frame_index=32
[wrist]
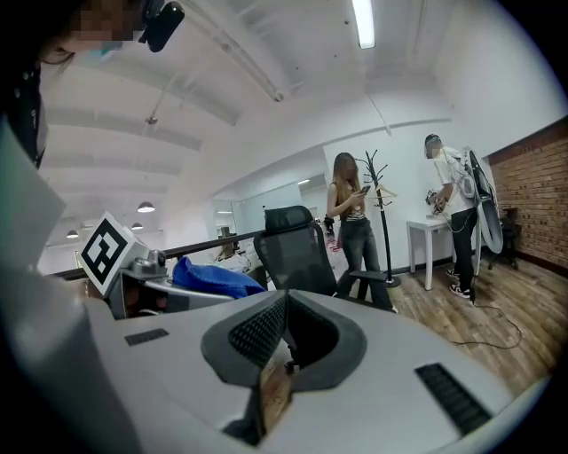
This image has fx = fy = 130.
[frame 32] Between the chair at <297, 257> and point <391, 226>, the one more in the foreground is the chair at <297, 257>.
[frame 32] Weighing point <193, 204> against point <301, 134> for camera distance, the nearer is point <301, 134>.
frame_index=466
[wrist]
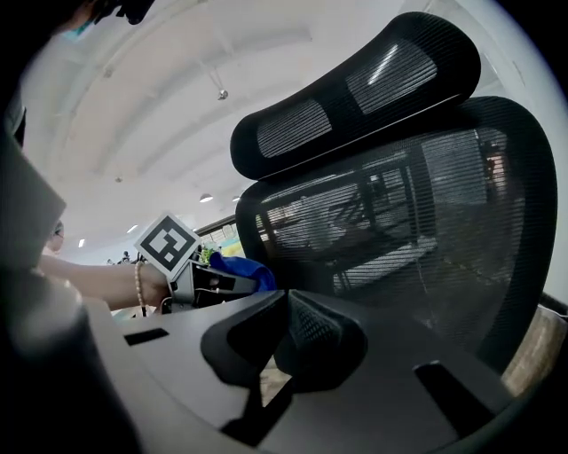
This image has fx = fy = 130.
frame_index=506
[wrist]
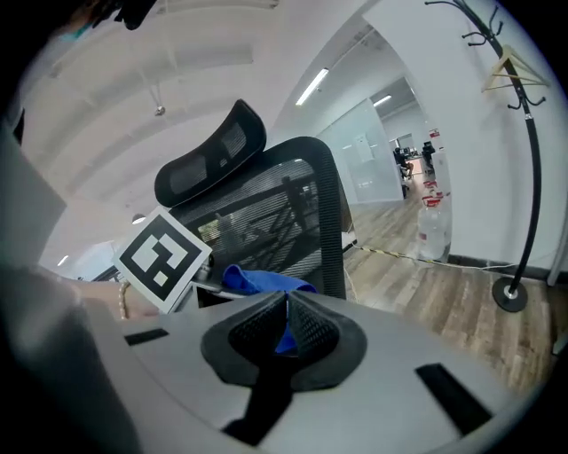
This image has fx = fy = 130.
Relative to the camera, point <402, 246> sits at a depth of 4 ft.
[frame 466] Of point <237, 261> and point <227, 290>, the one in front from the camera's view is point <227, 290>.
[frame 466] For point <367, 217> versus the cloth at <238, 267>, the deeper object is the cloth at <238, 267>.
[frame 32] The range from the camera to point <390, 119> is 4 ft.
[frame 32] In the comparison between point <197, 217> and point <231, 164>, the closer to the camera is point <231, 164>.
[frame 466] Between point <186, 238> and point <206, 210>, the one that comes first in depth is point <186, 238>.
